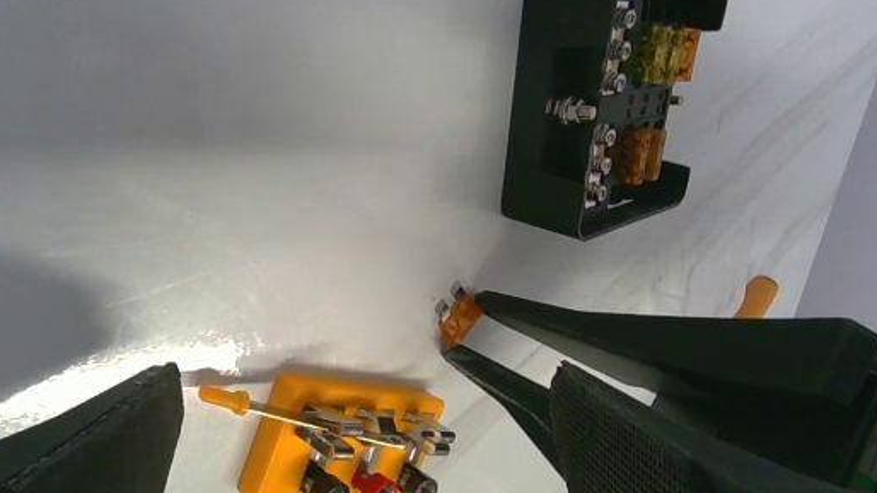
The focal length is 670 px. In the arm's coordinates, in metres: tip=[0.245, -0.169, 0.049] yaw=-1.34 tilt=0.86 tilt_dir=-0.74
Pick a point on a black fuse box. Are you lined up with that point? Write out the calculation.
Black fuse box: pixel (609, 41)
Going straight down, the gripper lands at: (230, 309)
Offset right in the picture ≈ 0.130 m
Offset up in the picture ≈ 0.062 m
Picture right, in the arm's axes = (cos(yaw), sin(yaw)) = (cos(-1.34), sin(-1.34)) = (0.229, -0.973)
Picture up, in the arm's axes = (-sin(yaw), cos(yaw)) = (0.973, 0.229)
Move = offset right × picture right + offset up × picture up = 0.130 × (0.229, -0.973) + 0.062 × (0.973, 0.229) = (0.090, -0.112) m
Goal = tip + move = (0.245, -0.169) + (0.090, -0.112) = (0.335, -0.281) m
Length of the move = √(0.090² + (-0.112)²) = 0.144 m
Lined up (within 0.02 m)? 0.144 ≥ 0.02, so no
